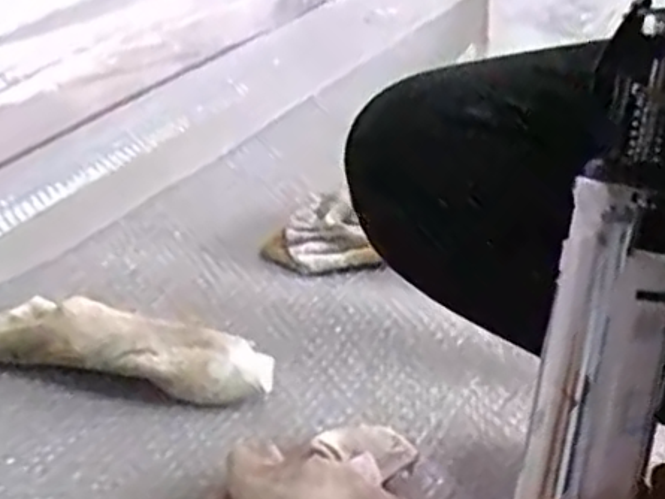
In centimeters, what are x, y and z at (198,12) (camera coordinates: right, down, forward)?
(-17.9, -31.8, 120.1)

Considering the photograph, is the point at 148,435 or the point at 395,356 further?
the point at 395,356

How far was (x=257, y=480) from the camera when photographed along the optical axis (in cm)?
61.2

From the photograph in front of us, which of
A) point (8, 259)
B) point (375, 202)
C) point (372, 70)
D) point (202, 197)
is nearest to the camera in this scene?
point (375, 202)

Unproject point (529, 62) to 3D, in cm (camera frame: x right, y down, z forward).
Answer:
(11.5, -10.9, 51.0)

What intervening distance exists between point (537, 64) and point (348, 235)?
40.4 cm

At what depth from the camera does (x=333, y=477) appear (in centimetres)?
63.2

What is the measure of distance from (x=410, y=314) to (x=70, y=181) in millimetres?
427

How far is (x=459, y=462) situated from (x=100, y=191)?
1.727 ft

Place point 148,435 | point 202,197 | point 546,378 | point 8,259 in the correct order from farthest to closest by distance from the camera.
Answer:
1. point 202,197
2. point 8,259
3. point 148,435
4. point 546,378

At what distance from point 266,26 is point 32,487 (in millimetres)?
861

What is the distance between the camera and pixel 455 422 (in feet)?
2.265

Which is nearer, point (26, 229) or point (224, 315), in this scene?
point (224, 315)

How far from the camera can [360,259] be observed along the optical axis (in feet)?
2.817

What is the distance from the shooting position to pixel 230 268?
864mm

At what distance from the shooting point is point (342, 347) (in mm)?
760

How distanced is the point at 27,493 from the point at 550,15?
3.548ft

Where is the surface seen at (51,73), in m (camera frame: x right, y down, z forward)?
(-0.310, -0.194, 1.004)

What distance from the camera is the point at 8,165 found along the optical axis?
3.275ft

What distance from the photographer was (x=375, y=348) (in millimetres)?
758

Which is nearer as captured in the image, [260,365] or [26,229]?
[260,365]

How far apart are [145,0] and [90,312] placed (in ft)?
1.582

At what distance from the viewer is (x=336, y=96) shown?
119.4 centimetres
